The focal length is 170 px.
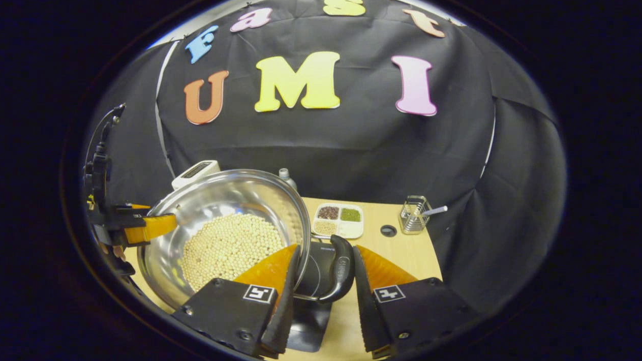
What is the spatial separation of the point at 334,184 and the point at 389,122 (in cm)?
38.0

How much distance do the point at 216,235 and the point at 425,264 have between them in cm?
49.1

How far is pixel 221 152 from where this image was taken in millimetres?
719

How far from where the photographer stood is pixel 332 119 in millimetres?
593

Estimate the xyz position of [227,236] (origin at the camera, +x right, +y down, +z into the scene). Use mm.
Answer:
(-157, 105, 226)

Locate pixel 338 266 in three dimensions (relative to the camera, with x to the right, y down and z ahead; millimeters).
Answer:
(14, 76, 110)

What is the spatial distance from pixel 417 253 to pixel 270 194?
41.4 cm

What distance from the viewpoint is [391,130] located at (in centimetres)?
55.7

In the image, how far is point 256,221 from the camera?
247 mm

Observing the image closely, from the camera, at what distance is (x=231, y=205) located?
271mm

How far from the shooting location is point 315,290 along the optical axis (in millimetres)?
257

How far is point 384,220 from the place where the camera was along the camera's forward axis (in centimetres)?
49.2

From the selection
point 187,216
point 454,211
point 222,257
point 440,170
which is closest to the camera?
point 222,257

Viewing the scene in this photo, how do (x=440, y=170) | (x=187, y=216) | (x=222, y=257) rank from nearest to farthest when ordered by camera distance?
1. (x=222, y=257)
2. (x=187, y=216)
3. (x=440, y=170)

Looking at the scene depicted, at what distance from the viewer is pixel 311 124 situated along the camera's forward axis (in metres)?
0.621

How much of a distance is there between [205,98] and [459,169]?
1.294 m

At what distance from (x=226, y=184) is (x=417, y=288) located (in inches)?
12.52

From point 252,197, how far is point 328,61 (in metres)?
0.633

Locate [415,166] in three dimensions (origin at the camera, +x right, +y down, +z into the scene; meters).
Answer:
(0.391, -0.068, 0.598)

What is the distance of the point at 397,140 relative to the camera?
0.568 m

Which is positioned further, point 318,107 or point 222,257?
point 318,107

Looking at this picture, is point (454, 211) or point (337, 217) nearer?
point (337, 217)

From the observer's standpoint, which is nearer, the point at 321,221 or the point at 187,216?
the point at 187,216
